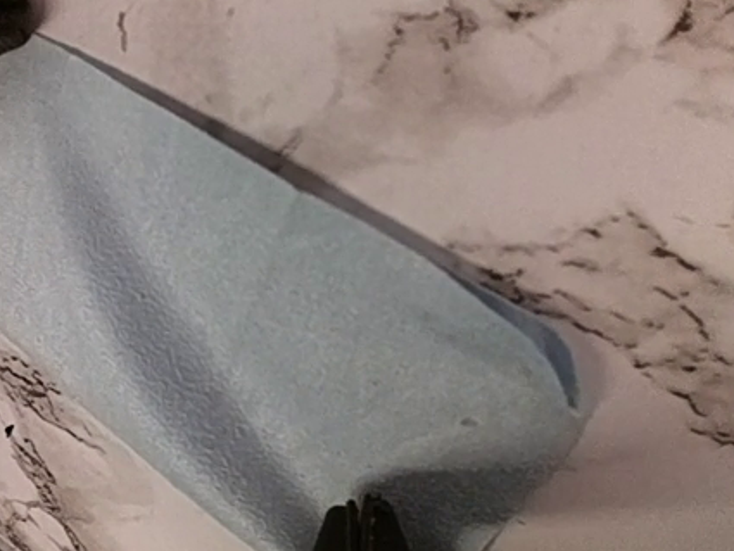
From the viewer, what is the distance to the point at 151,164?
0.10 meters

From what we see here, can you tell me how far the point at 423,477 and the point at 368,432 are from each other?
11mm

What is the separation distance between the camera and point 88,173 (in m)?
0.10

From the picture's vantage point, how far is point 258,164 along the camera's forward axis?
0.09 meters

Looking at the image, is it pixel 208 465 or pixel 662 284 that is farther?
pixel 208 465

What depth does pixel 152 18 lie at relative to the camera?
0.312ft

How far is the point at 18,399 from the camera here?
133 mm

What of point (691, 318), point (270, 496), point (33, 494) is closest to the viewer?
point (691, 318)

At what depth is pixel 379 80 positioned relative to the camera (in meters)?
0.08

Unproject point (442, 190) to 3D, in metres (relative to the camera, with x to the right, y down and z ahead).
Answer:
(0.011, -0.012, 0.083)

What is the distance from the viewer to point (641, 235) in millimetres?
74

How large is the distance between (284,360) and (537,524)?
49 mm

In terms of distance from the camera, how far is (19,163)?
0.11m

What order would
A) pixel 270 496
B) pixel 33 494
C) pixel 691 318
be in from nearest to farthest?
1. pixel 691 318
2. pixel 270 496
3. pixel 33 494

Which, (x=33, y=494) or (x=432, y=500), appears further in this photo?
(x=33, y=494)

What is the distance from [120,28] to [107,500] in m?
0.10

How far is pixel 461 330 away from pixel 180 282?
4.9 centimetres

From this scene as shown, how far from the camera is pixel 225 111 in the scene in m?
0.09

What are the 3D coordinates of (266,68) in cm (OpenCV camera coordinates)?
(-1.6, -3.2, 8.9)

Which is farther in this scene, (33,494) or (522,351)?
(33,494)

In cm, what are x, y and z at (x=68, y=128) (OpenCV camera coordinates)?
(-5.9, -2.8, 10.6)

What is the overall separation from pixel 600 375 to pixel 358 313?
0.121ft

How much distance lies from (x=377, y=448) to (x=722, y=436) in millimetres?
53
